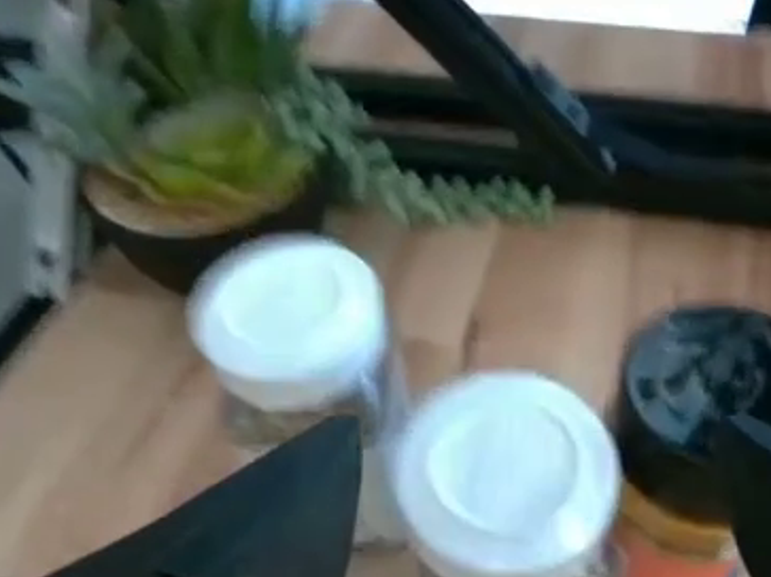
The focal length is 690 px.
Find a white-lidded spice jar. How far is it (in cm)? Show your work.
Pixel: (504, 452)
Edges: (416, 552), (616, 502)
Apparent span = sqrt((616 - 416)^2 + (552 - 502)^2) = 206 px
Actual span: about 4.2 cm
Depth = focal length * actual span / apparent span = 690 * 4.2 / 206 = 14.1 cm
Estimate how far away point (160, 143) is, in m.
0.25
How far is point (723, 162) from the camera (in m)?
0.32
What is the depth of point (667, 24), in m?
0.44
